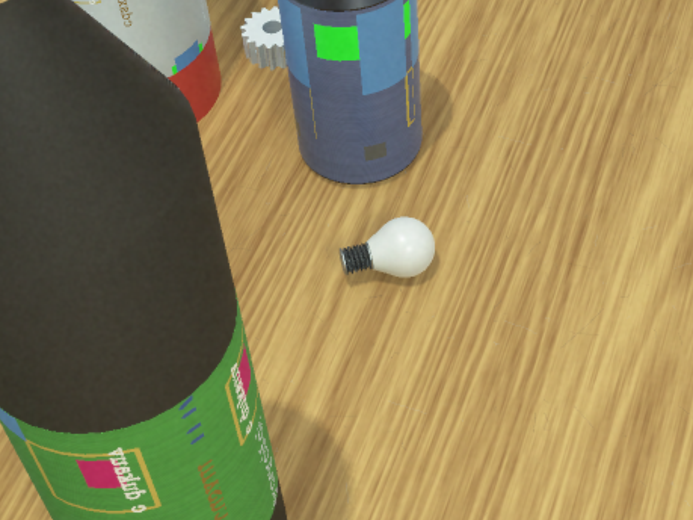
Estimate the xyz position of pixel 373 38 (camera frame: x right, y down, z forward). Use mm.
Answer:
(13, -102, 585)

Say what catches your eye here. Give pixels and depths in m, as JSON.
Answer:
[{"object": "can", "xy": [352, 49], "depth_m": 0.587}, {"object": "gear", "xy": [264, 40], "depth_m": 0.715}, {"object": "bulb", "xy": [393, 250], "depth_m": 0.600}, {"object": "bottle", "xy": [85, 278], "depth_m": 0.338}]

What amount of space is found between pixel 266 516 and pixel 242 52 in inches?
12.97

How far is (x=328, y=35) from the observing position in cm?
58.2

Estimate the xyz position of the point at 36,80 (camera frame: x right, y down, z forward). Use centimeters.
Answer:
(-7.6, -4.4, 31.6)

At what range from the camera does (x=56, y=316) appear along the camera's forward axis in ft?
1.14

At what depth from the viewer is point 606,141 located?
2.198 ft

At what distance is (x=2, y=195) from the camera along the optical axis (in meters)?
0.32

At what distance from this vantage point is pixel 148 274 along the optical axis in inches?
13.79

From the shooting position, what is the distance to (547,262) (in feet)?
2.04

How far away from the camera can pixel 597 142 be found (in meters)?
0.67

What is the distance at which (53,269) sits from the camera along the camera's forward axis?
0.33 meters
